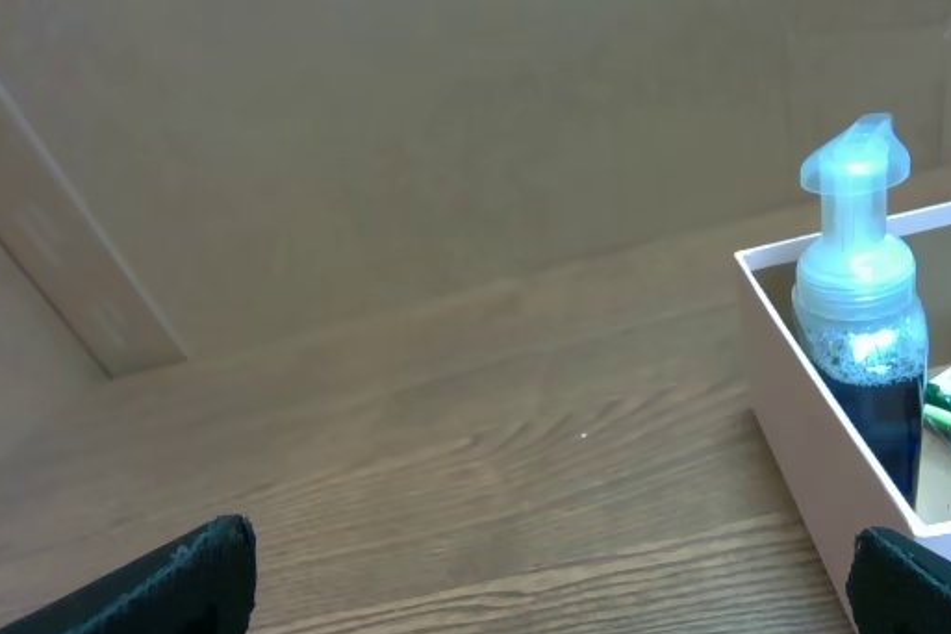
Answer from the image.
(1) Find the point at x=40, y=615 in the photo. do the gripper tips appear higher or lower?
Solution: higher
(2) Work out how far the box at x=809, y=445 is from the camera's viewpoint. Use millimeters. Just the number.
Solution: 240
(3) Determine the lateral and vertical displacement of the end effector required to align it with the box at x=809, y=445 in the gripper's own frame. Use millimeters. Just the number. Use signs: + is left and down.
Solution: [-100, 73]
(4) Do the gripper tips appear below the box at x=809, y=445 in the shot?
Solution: yes
